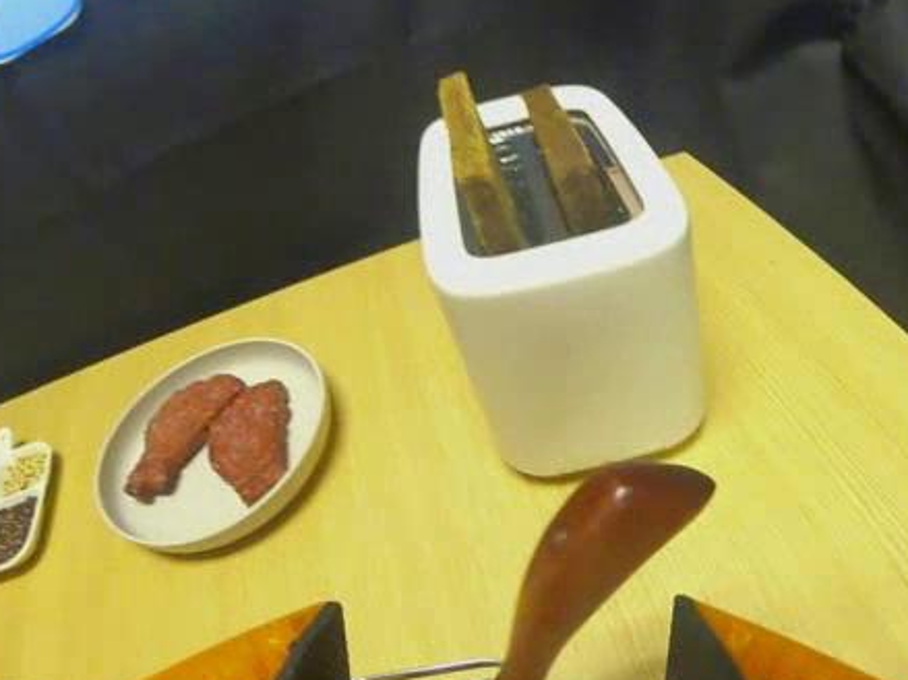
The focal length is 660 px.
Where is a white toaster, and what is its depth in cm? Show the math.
Position in the image: (563, 308)
Endpoints: (432, 286), (694, 265)
Size in pixels = √((694 − 432)² + (286 − 265)²) = 263 px
Physical size ≈ 11.2 cm
Distance from the camera = focal length × physical size / size in pixels = 660 × 11.2 / 263 = 28.1 cm
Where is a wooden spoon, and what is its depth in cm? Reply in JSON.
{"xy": [532, 660], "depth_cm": 15.9}
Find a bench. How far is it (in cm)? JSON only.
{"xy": [873, 515], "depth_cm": 29.4}
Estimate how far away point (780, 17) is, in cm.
60.4
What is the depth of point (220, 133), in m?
0.527
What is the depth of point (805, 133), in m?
0.675
